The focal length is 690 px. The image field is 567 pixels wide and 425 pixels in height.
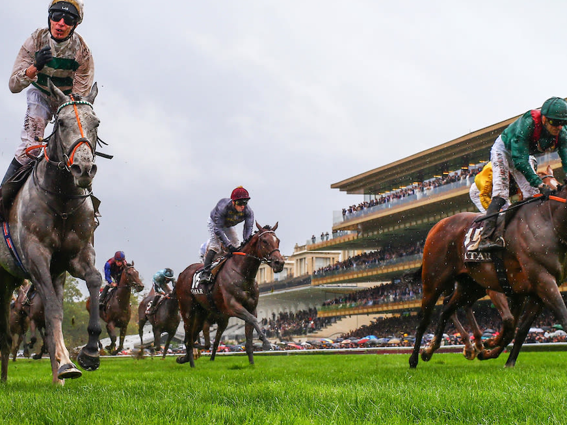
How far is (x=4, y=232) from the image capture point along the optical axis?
7675mm

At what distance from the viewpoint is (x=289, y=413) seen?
3.71 m

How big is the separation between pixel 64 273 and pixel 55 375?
129 centimetres

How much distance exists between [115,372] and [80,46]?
18.8 ft

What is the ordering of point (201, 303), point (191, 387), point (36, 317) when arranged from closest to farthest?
point (191, 387) → point (201, 303) → point (36, 317)

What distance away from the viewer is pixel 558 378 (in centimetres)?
628

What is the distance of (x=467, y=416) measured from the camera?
3701mm

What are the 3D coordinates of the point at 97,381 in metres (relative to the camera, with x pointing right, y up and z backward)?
(-2.04, -1.86, -7.63)

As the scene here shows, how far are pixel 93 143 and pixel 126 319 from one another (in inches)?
508

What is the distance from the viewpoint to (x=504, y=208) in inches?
385

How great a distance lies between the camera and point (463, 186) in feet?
148

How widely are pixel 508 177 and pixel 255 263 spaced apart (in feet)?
16.3

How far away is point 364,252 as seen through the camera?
67661mm

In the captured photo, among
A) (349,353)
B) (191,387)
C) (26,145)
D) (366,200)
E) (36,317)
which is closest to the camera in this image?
(191,387)

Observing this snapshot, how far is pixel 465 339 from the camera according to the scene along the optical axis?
38.1 ft

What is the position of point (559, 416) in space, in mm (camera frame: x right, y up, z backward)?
(1401, -1038, -3582)

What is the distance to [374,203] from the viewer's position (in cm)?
5635

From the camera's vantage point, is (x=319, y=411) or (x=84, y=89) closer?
(x=319, y=411)

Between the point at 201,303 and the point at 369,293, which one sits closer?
the point at 201,303

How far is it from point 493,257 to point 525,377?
122 inches

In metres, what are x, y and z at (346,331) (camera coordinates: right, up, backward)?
(5.51, -10.39, -60.89)

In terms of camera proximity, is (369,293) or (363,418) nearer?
(363,418)

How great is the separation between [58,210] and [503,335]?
20.1ft
